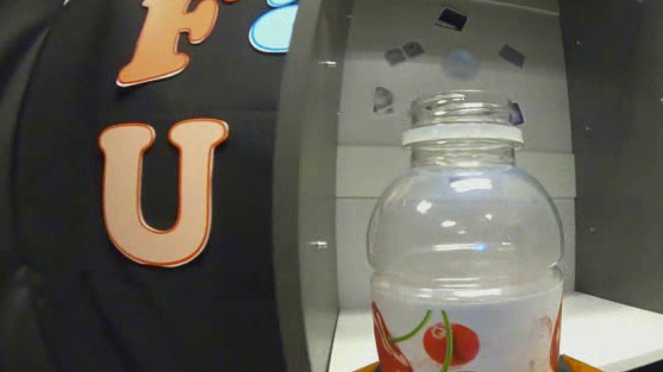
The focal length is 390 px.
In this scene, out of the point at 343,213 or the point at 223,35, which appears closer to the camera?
the point at 343,213

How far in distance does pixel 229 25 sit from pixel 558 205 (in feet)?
2.50

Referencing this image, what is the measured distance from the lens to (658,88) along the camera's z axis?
0.944 ft

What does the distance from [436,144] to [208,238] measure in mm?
626

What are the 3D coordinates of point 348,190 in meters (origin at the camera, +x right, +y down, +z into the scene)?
(0.022, 0.007, 0.504)

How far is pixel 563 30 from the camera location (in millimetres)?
505

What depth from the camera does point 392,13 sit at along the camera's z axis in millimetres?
546

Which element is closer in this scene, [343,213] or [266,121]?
[343,213]

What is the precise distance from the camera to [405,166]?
1.643ft

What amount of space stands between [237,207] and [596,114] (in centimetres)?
61.0

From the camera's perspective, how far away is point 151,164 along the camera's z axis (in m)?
0.70

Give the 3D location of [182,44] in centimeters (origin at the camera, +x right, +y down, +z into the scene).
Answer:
(-36.0, -34.0, 74.5)

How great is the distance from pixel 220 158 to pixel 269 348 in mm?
393

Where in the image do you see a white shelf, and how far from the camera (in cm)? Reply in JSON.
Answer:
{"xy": [625, 329], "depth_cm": 25.6}

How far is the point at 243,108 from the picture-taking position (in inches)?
27.63

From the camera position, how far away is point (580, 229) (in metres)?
0.45

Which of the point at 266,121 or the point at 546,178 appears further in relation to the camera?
the point at 266,121

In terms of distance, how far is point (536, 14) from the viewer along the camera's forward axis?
52.6 cm
